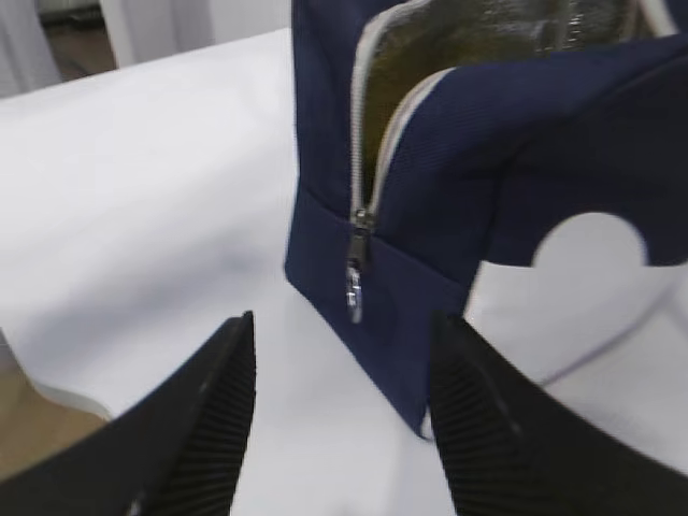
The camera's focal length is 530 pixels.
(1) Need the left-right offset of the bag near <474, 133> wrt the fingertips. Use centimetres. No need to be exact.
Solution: Right: 4 cm
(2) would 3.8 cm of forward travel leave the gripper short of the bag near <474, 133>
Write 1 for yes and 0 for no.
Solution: 1
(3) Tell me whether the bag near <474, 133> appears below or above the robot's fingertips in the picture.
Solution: Above
